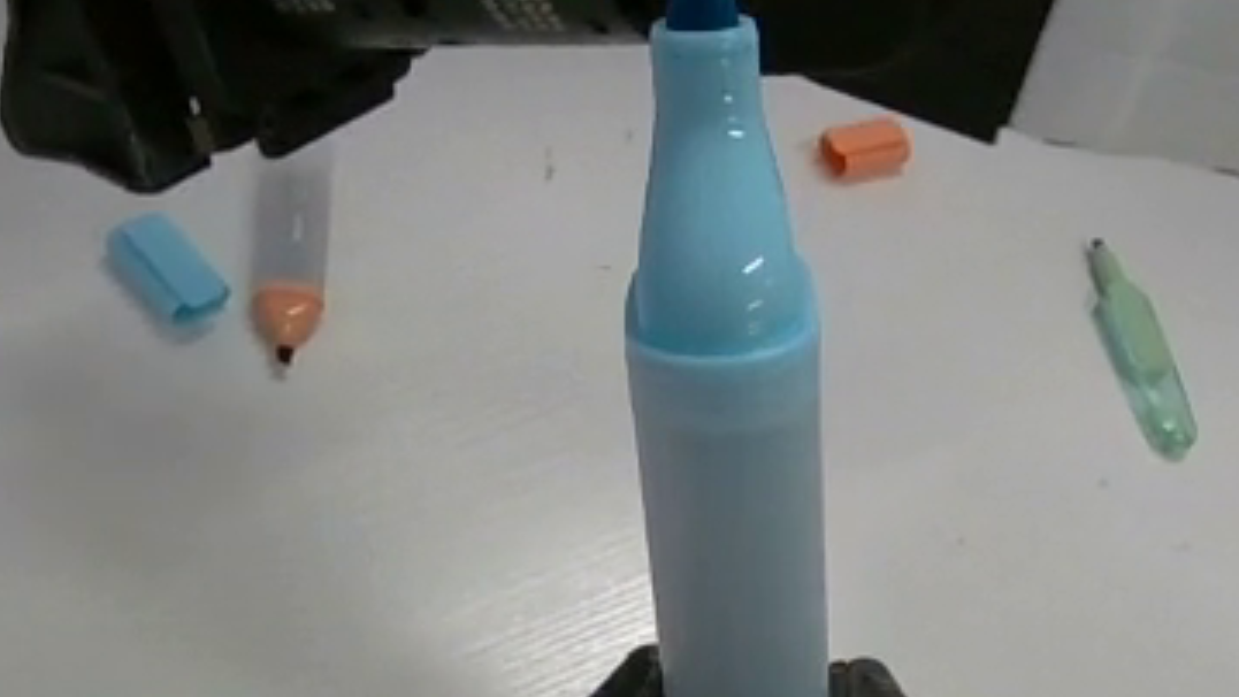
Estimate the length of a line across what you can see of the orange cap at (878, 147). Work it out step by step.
Actual size ≈ 4.4 cm
Edge pixels: (820, 159), (912, 141)
Size in pixels = √((912 − 820)² + (159 − 141)²) = 94 px
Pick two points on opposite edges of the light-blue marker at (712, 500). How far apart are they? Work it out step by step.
Actual size ≈ 1.3 cm
Edge pixels: (644, 503), (823, 497)
Size in pixels = √((823 − 644)² + (503 − 497)²) = 179 px
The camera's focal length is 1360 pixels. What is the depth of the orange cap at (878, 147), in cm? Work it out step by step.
Distance from the camera = focal length × actual size / size in pixels = 1360 × 4.4 / 94 = 63.7 cm
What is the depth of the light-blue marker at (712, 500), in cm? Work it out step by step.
Distance from the camera = focal length × actual size / size in pixels = 1360 × 1.3 / 179 = 9.9 cm
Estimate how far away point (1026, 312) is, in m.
0.615
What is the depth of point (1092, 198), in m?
0.672
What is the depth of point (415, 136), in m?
0.539
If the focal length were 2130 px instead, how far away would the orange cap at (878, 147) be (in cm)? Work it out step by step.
Distance from the camera = focal length × actual size / size in pixels = 2130 × 4.4 / 94 = 99.7 cm
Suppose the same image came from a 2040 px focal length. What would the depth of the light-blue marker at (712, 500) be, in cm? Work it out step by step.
Distance from the camera = focal length × actual size / size in pixels = 2040 × 1.3 / 179 = 14.8 cm
